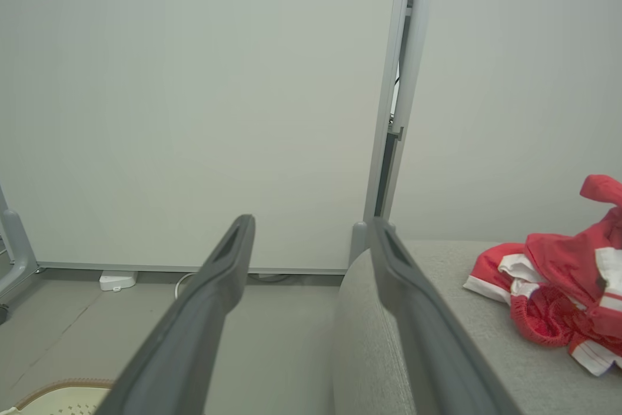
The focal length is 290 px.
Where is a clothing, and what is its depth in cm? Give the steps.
Position in the image: (587, 276)
Edges: (573, 358), (621, 183)
Apparent span = √((621 - 573)² + (358 - 183)²) = 181 px
Physical span ≈ 16.9 cm
Depth = focal length · physical span / apparent span = 290 · 16.9 / 181 = 27.1 cm
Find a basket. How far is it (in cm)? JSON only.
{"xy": [52, 403], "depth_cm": 42.1}
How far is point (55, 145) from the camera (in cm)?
68.1
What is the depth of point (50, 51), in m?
0.598
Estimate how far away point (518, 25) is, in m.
0.602
